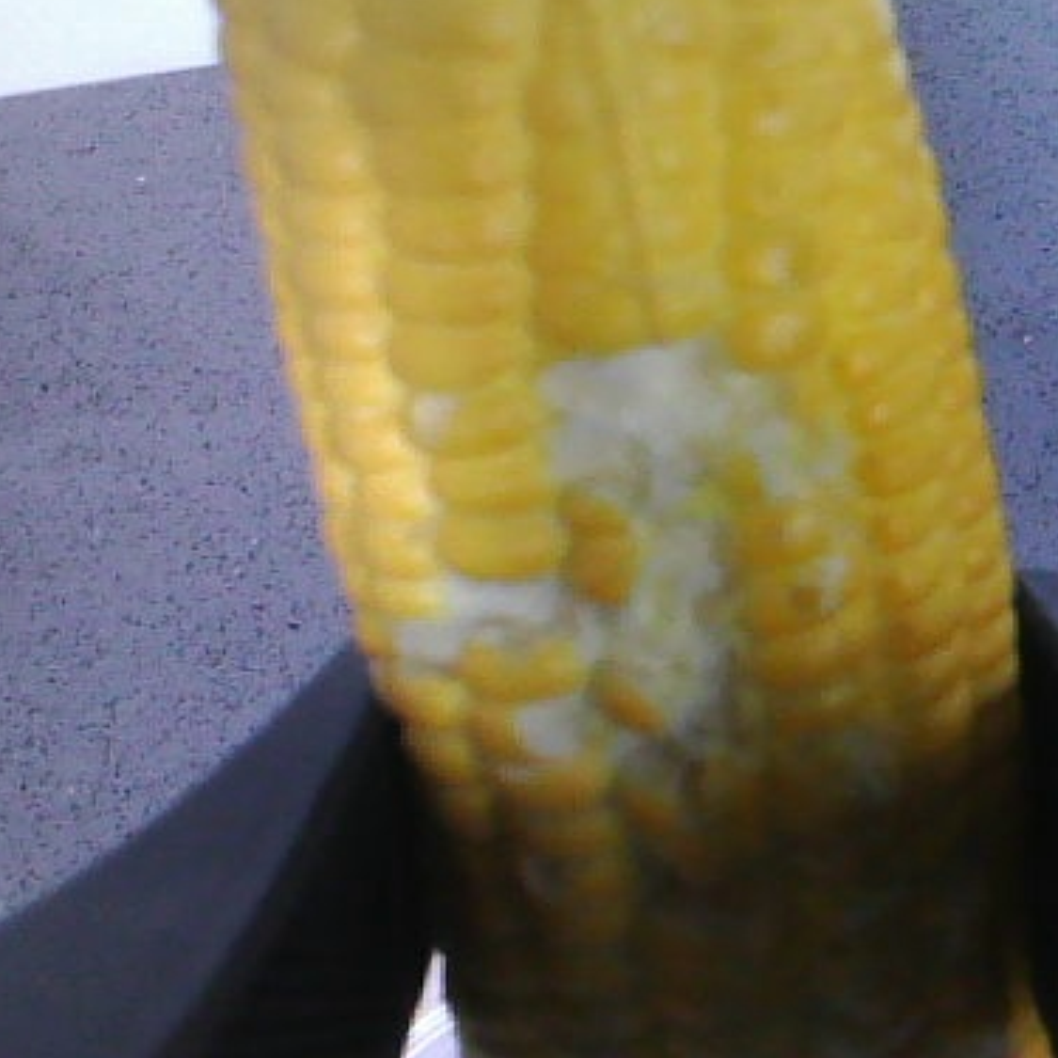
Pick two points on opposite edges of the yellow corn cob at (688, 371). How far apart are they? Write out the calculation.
Actual span ≈ 4.6 cm
Edge pixels: (310, 451), (965, 314)
Span in pixels = √((965 − 310)² + (451 − 314)²) = 669 px
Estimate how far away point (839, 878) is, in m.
0.097
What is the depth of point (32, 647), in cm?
45.4
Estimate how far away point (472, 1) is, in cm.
8.1
